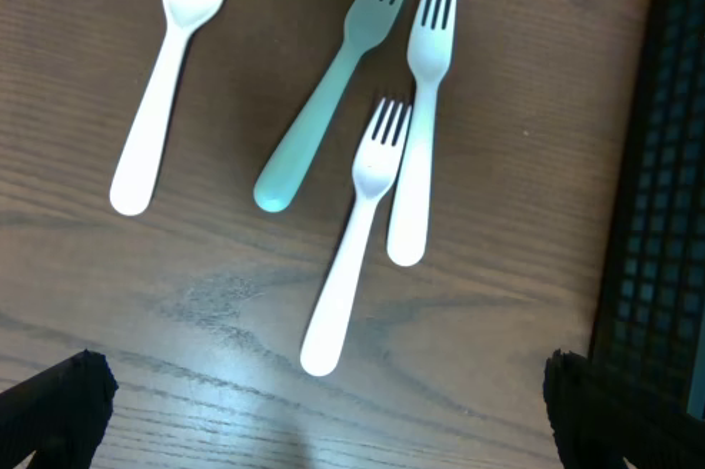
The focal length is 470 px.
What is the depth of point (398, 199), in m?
0.267
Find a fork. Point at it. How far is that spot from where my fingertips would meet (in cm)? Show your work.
Where the fingertips would meet: at (319, 378), depth ≈ 9.5 cm
Fork: at (375, 165), depth ≈ 26.6 cm
Ahead = object depth − fingertip depth = 26.6 − 9.5 = 17.1 cm
Right of the fingertips ≈ 3.0 cm
Down from the fingertips ≈ -6.2 cm
Distance = √(ahead² + right² + down²) = √(17.1² + 3.0² + (-6.2)²) = 18.4 cm
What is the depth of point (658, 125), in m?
0.249
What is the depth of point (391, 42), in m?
0.271
